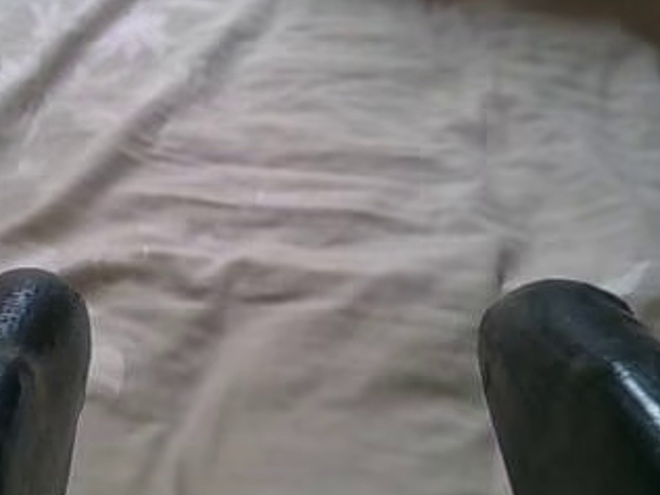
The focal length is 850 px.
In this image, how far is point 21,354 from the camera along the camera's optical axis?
0.250 feet

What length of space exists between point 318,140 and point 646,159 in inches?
7.74

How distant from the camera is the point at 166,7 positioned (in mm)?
614

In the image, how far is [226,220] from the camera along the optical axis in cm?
46.0

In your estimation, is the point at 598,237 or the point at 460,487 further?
the point at 598,237

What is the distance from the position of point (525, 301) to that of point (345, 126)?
44.1cm

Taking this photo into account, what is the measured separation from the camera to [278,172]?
0.495m

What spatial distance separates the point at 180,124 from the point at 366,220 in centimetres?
13.7

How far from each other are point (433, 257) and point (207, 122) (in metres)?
0.169

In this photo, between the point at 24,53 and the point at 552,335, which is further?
the point at 24,53

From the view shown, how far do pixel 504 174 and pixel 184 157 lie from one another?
18.8 cm

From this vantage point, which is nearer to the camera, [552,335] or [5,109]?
[552,335]

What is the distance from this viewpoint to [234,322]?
411 mm

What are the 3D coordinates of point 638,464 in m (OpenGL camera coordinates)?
(0.025, -0.018, -0.071)

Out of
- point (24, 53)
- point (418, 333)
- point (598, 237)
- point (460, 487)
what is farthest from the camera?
point (24, 53)

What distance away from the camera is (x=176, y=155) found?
0.496 meters

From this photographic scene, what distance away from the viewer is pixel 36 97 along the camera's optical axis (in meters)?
0.523

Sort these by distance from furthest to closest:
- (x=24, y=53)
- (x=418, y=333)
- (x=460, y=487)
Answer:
(x=24, y=53) > (x=418, y=333) > (x=460, y=487)

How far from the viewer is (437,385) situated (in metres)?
0.396

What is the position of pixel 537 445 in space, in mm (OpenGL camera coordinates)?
(21, -21, -91)

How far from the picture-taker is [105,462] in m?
0.351

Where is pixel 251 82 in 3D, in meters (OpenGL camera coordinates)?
(-0.053, 0.109, -0.560)

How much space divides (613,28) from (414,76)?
16.5cm
